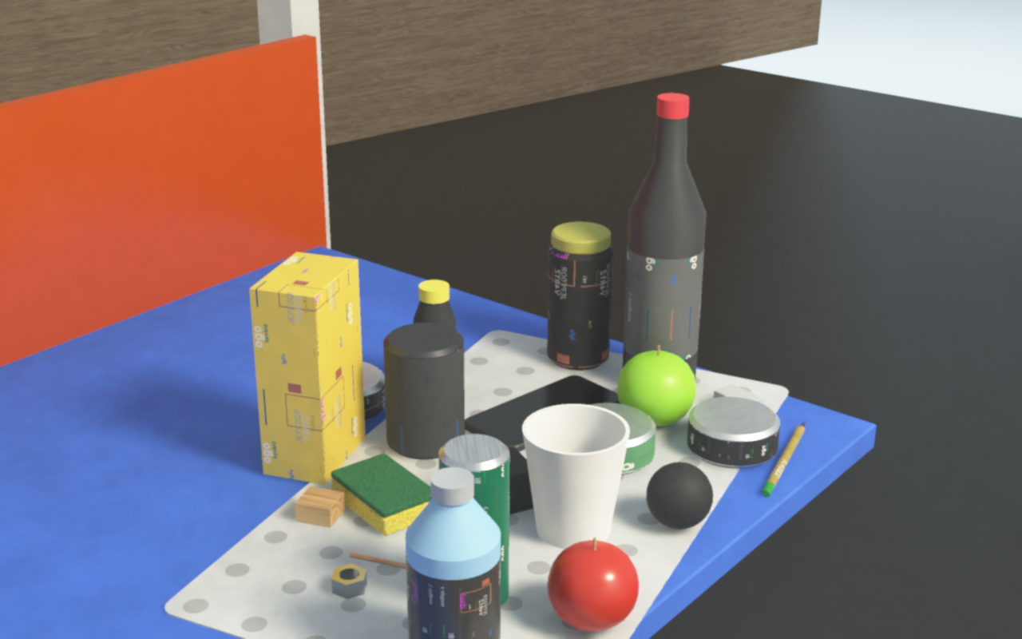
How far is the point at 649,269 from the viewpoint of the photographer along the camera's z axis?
1.37 m

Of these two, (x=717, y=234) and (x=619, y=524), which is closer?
(x=619, y=524)

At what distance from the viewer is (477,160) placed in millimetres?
4915

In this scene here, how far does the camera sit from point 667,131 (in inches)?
52.51

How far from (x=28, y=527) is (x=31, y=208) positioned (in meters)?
0.41

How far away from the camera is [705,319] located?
3.66 metres

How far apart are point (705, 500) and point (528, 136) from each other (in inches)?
161.64

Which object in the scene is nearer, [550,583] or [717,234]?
[550,583]

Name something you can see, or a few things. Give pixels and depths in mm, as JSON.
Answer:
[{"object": "nut", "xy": [349, 581], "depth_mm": 1098}]

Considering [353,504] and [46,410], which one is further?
[46,410]

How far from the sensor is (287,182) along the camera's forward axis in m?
1.74

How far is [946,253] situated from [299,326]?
10.660ft

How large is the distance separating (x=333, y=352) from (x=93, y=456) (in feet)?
0.86

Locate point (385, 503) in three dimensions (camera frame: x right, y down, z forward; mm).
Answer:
(-106, 155, 1184)

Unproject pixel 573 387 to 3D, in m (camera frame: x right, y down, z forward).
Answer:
(0.064, 0.069, 1.422)

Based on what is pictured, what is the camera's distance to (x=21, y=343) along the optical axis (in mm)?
1497

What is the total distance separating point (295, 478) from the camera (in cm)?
126.6

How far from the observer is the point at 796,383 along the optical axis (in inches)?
130.33
